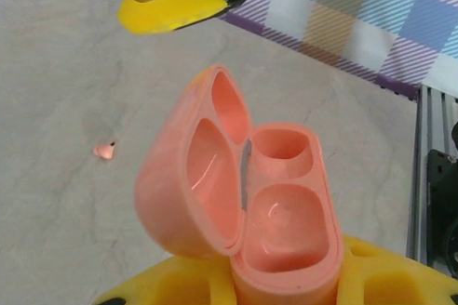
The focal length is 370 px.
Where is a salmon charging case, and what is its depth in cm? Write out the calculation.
Location: (281, 239)
Edge pixels: (168, 117), (335, 293)
Apparent span = sqrt((335 - 168)^2 + (293 - 117)^2) = 243 px
Actual span ≈ 4.4 cm
Depth = focal length * actual span / apparent span = 370 * 4.4 / 243 = 6.7 cm
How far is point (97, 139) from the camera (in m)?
0.421
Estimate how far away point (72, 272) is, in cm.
30.8
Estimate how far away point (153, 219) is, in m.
0.055
